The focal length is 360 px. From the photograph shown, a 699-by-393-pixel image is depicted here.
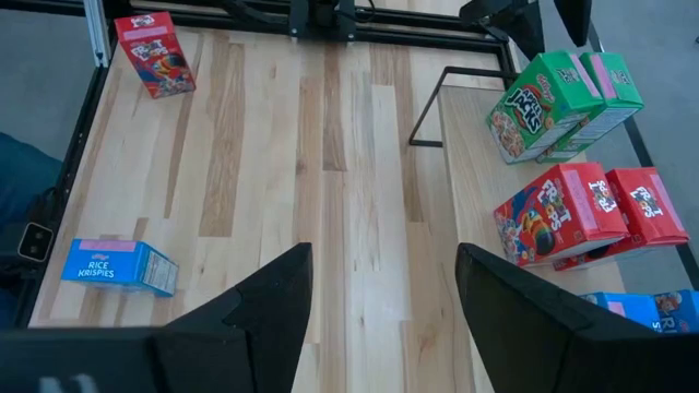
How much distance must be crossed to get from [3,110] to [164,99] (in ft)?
2.94

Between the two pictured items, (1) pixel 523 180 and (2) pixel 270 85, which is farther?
(2) pixel 270 85

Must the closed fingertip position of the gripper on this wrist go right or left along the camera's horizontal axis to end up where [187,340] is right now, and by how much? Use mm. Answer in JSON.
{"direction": "left", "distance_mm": 30}

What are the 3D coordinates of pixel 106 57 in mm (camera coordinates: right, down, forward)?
(-414, -240, 589)

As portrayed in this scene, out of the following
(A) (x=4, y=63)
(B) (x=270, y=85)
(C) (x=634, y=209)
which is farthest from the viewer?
(A) (x=4, y=63)

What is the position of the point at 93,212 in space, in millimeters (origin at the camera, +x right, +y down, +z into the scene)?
(-369, 19, 498)

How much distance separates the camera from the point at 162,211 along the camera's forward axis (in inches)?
20.20

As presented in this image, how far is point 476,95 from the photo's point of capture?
0.49 m

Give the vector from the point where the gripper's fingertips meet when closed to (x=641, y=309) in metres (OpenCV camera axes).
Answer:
(0.212, 0.066, 0.159)

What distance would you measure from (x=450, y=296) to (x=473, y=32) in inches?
21.48

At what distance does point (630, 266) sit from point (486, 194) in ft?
5.11

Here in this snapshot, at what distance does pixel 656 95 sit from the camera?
1970mm

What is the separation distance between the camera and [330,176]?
0.57 metres

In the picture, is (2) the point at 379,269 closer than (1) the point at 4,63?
Yes

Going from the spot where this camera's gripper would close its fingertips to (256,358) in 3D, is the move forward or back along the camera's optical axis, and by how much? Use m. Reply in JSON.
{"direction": "back", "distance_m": 0.047}

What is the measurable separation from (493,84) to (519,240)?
0.42 metres

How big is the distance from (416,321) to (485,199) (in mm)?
203

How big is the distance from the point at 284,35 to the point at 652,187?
24.25 inches

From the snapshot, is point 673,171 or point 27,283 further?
point 673,171

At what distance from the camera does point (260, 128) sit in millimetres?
589

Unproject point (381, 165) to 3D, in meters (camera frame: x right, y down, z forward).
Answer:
(0.050, -0.057, 0.594)

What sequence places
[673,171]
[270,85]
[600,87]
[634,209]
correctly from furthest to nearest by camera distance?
[673,171] → [270,85] → [600,87] → [634,209]

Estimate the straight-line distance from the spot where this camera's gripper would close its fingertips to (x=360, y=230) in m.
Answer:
0.44

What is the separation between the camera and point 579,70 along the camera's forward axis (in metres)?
0.36

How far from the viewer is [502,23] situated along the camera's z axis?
38.7 cm

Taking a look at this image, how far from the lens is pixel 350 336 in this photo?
0.48 m

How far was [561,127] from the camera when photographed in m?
0.38
